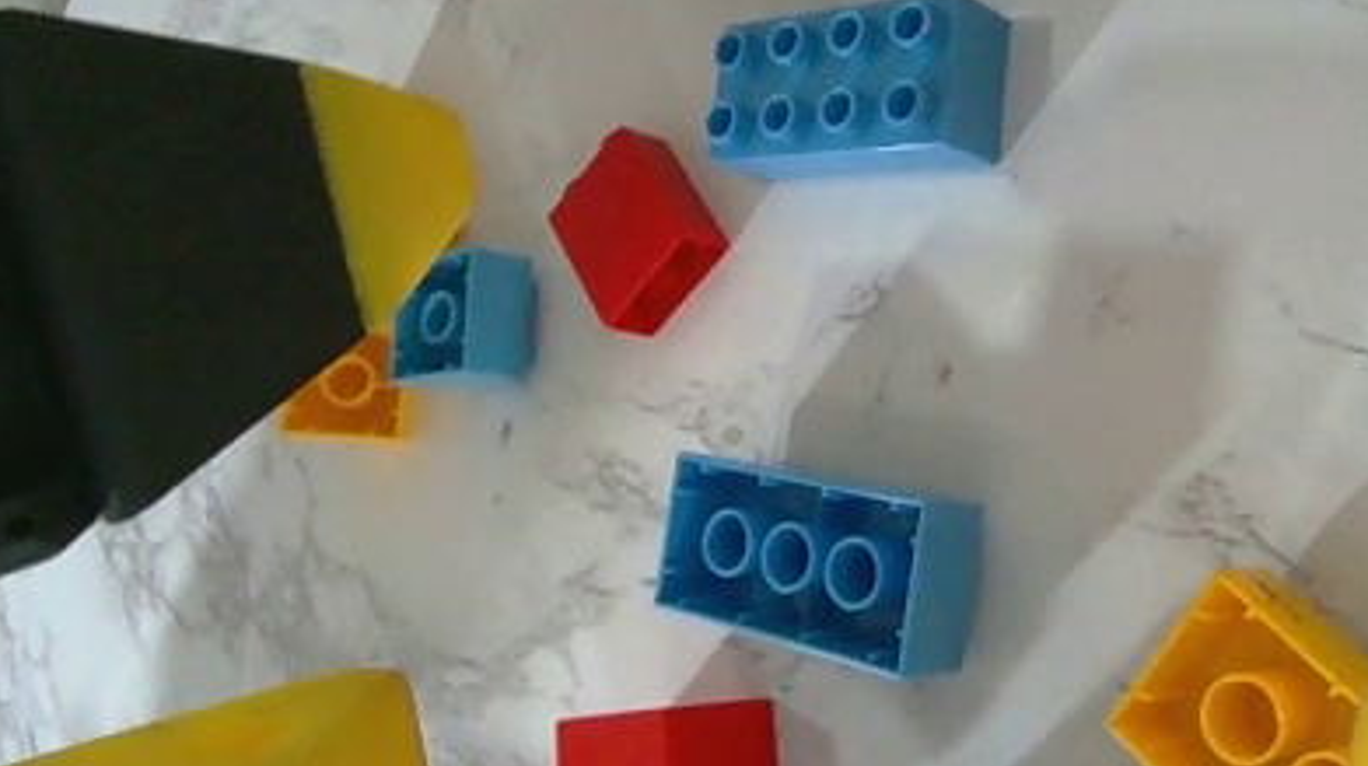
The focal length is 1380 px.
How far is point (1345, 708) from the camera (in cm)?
20.0
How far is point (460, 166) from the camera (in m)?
0.199
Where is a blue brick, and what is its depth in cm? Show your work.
Position in the image: (872, 85)
Edges: (854, 10), (864, 174)
Span in pixels = sqrt((864 - 854)^2 + (174 - 10)^2) = 164 px
Real span: about 3.4 cm
Depth = focal length * real span / span in pixels = 1380 * 3.4 / 164 = 28.6 cm
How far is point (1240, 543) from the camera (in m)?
0.233
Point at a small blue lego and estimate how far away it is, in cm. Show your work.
Position in the image: (470, 313)
Edges: (463, 250), (463, 383)
Span in pixels = 383 - 250 = 133 px
Real span: about 3.4 cm
Depth = focal length * real span / span in pixels = 1380 * 3.4 / 133 = 35.3 cm
